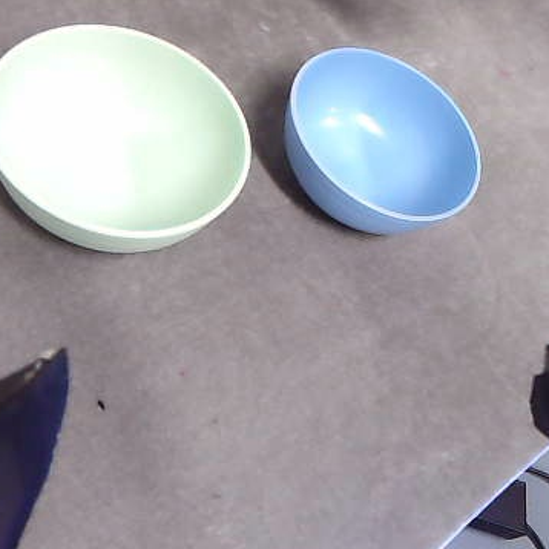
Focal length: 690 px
The top green bowl at (118, 141) appears at a camera distance of 16 in.
The axial distance from the jaws to the blue bowl at (381, 146) is 15 in.
To line the gripper up with the blue bowl at (381, 146), it needs to move 2 in to the right.
Measured against the claw, the top green bowl at (118, 141) lies left.
